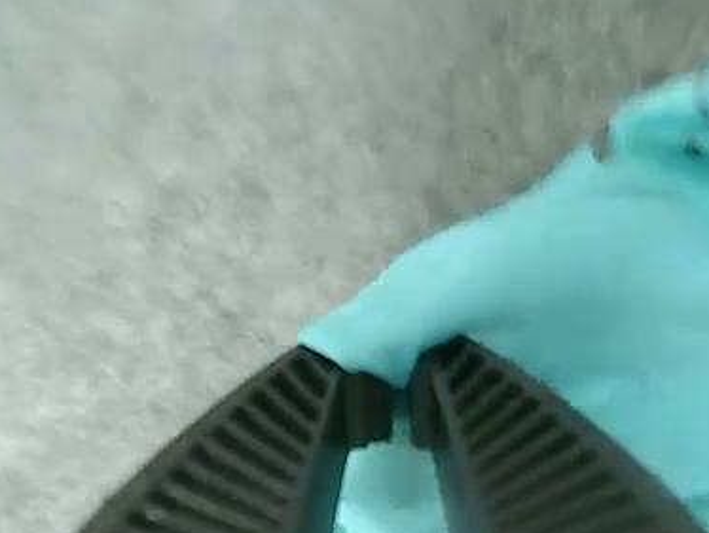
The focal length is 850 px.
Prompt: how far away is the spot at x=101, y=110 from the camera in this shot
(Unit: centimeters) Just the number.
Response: 33.5

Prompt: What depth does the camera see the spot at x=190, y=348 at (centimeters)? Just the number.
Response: 32.4

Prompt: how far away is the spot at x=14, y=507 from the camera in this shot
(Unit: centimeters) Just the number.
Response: 33.1

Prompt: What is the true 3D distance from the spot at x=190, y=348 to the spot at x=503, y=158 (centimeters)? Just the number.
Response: 13.4

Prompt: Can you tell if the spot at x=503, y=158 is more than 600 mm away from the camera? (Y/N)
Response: N.

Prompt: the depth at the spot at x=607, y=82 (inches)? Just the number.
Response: 12.0

